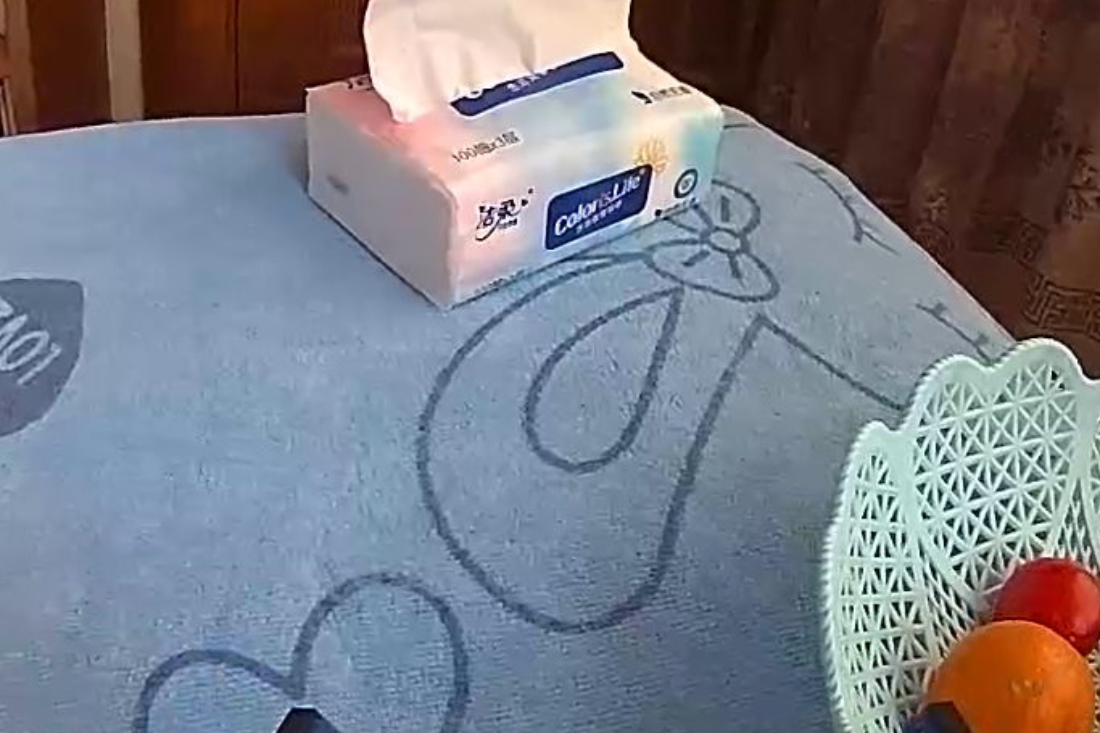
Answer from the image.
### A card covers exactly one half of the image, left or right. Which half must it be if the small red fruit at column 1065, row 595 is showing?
left

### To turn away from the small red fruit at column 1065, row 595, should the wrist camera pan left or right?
left

